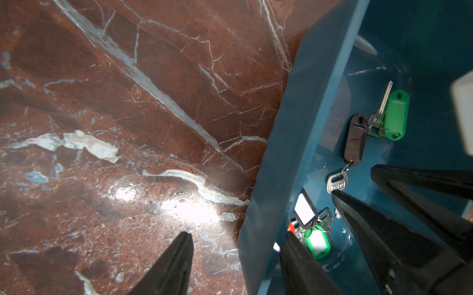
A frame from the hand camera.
<question>from the fingertips, is the green-tagged key seen at (396,111) under 0.3 m away
(Y/N)</question>
<answer>Y</answer>
